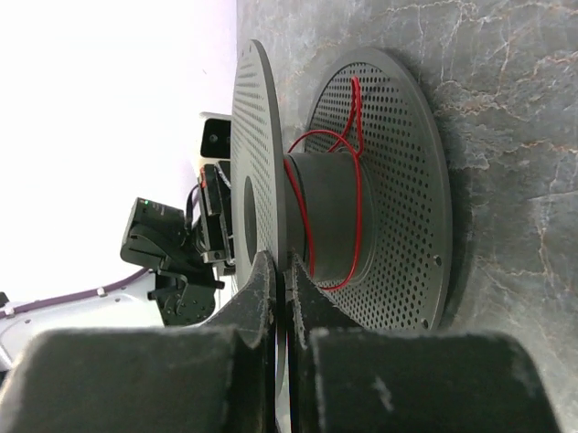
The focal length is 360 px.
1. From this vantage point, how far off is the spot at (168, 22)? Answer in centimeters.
Maybe 58.7 centimeters.
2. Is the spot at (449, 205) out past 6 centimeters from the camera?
yes
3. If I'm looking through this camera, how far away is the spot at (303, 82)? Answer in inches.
11.9 inches from the camera.
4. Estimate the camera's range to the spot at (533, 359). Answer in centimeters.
Close to 3.2 centimeters.
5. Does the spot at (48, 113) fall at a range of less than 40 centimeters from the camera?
no
